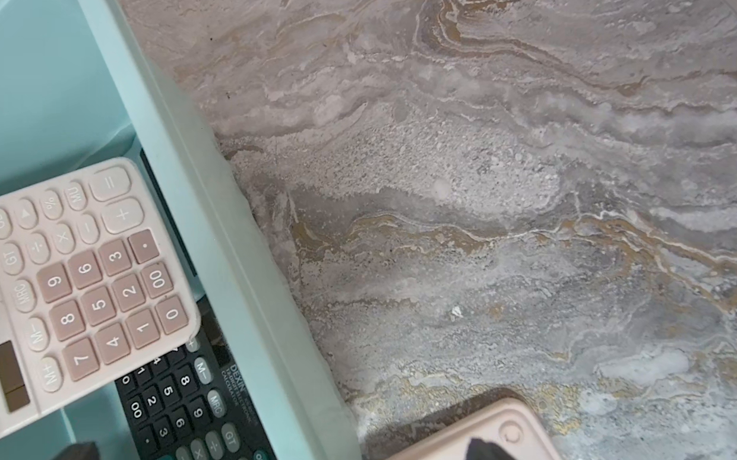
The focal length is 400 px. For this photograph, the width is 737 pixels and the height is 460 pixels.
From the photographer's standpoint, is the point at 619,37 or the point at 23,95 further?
the point at 619,37

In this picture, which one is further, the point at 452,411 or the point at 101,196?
the point at 452,411

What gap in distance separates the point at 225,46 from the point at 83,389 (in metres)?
0.25

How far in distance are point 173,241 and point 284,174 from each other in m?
0.09

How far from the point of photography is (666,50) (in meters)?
0.26

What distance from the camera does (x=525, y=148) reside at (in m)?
0.27

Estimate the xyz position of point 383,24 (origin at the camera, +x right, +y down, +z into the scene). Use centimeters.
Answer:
(0.8, -13.2, 28.4)

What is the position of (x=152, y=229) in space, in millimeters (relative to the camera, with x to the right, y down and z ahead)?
(-133, 0, 224)

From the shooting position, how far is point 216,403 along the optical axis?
243mm

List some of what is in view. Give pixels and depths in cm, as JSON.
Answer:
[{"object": "marble table", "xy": [540, 194], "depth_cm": 26.3}, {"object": "black calculator", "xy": [194, 421], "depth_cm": 24.5}]

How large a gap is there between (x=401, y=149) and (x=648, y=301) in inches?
6.14

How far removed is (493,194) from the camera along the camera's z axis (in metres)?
0.27

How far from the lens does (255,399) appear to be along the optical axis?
125 millimetres

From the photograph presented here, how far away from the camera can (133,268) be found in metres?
0.21

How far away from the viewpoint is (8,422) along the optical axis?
0.17 meters

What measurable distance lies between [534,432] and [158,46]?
0.37 meters

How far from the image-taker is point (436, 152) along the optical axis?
272 mm
